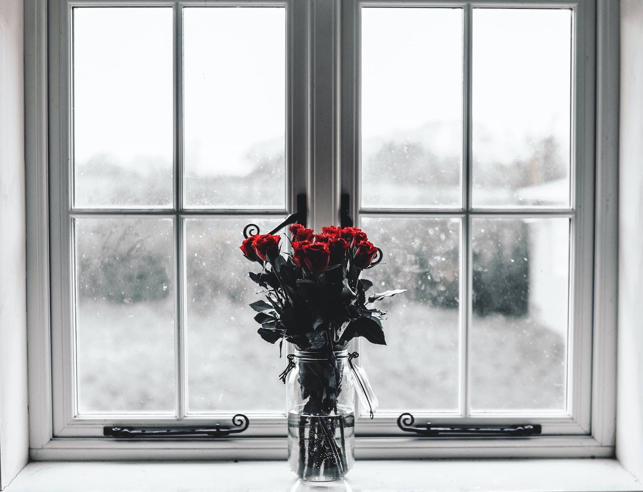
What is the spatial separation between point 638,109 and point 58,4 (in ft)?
4.35

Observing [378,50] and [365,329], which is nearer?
[365,329]

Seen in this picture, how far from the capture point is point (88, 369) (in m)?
1.28

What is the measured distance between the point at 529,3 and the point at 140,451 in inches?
54.3

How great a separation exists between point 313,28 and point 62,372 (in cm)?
99

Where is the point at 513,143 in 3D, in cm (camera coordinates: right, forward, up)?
(46, 128, 24)

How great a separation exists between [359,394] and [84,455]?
666mm

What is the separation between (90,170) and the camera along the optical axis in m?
1.27

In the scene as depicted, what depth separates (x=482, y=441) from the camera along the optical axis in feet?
4.13

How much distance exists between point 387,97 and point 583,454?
96 centimetres

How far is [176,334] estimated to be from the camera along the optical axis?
1258 millimetres

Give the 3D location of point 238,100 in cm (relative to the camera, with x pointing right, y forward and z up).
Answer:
(-20, 127, 34)

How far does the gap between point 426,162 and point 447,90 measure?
7.0 inches

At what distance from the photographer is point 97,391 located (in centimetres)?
128

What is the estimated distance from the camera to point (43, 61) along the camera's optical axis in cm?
123

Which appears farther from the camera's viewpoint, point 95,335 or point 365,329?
point 95,335

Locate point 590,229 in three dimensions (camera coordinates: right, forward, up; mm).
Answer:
(635, 1266, 38)

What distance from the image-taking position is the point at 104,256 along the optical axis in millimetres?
1273

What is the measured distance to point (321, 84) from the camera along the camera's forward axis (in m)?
1.24

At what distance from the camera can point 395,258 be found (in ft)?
4.19
